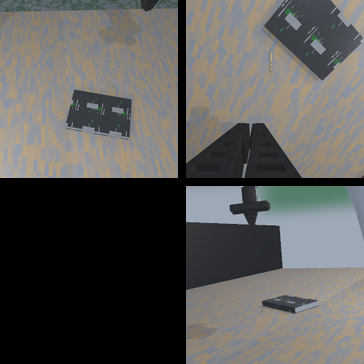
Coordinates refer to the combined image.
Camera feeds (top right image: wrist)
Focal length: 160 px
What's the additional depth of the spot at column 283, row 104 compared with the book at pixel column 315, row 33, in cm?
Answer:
8.0 cm
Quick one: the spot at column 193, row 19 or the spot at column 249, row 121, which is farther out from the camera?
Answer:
the spot at column 249, row 121
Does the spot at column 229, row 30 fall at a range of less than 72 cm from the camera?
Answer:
yes
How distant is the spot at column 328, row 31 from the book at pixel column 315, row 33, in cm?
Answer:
2.7 cm
